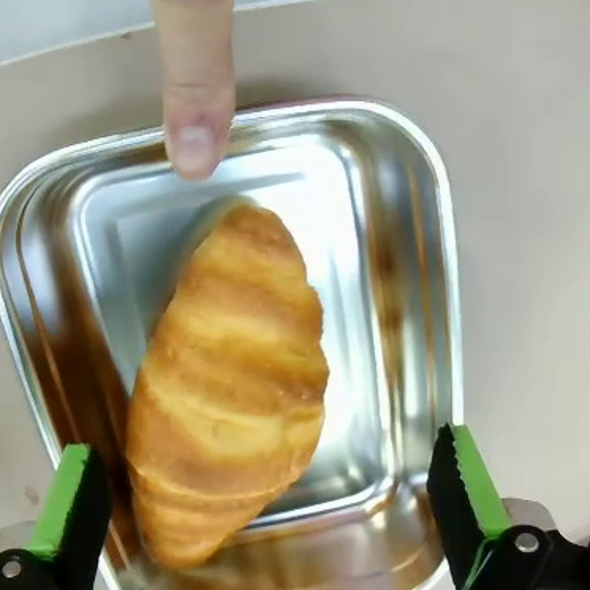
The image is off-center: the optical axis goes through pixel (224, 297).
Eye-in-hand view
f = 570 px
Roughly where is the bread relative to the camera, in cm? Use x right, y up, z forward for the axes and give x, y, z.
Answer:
(0.0, -2.4, 17.4)
